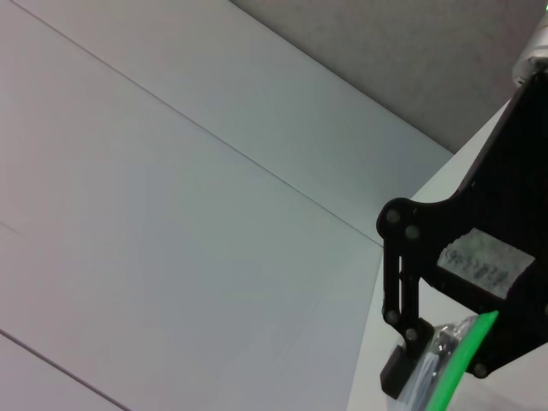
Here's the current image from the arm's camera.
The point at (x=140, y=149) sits 68 cm from the camera.
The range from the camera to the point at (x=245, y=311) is 61 cm.
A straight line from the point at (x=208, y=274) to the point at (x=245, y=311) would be 6 cm long.
